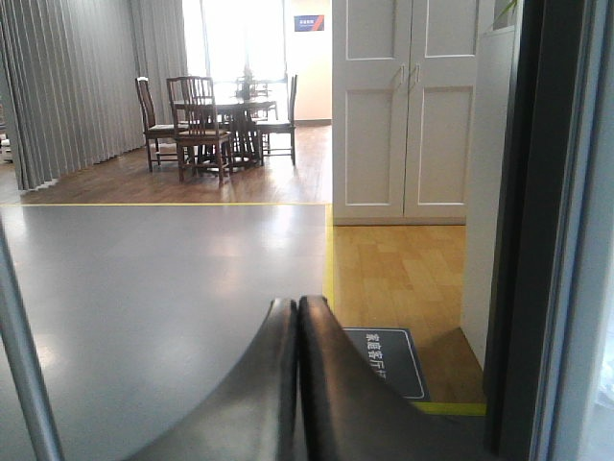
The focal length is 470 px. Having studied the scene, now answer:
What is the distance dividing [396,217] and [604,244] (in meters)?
2.937

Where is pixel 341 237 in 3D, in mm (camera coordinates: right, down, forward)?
(302, 188, 3091)

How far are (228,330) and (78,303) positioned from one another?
835 mm

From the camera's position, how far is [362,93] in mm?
3143

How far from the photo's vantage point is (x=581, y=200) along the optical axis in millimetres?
454

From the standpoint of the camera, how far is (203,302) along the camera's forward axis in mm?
2277

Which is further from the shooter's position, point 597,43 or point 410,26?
point 410,26

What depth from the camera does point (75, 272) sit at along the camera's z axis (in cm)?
270.4

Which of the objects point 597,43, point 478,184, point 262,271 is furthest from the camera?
point 262,271

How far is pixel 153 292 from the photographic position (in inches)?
94.77

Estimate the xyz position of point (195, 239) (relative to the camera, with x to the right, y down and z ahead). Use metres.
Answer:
(-0.661, 0.204, 3.161)

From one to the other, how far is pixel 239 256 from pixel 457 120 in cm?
166.6

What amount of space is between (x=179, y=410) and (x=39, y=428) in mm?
1154

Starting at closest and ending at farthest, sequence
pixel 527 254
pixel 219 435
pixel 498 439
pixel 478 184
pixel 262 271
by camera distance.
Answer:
pixel 219 435 → pixel 527 254 → pixel 498 439 → pixel 478 184 → pixel 262 271

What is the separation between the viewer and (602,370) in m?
0.487

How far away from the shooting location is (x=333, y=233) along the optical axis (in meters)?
3.151

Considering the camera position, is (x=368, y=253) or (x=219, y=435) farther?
(x=368, y=253)

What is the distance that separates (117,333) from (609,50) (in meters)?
2.027

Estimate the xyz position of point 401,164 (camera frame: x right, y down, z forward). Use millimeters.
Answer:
(733, -303, 3260)

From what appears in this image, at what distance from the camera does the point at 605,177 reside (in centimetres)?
43.8

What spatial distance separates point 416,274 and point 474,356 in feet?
2.496

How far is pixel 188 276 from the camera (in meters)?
2.585

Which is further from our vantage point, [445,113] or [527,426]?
[445,113]
